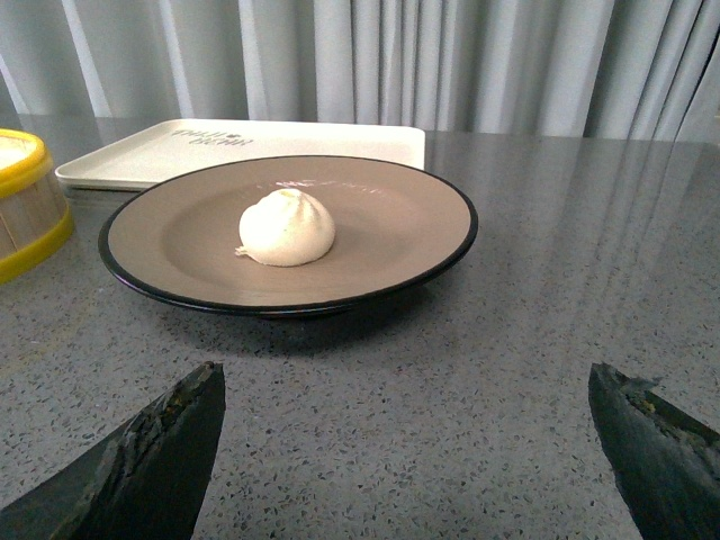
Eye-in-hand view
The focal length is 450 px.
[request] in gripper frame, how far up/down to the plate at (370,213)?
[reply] Down 56 millimeters
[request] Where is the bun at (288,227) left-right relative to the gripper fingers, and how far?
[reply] Left 51 millimeters
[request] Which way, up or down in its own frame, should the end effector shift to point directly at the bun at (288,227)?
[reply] Down
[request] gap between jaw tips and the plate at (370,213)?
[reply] 239 millimeters
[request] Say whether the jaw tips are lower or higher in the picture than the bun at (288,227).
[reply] Lower
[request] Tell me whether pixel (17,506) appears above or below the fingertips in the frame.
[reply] Below
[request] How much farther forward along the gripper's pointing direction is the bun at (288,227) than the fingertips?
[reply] 167 millimeters
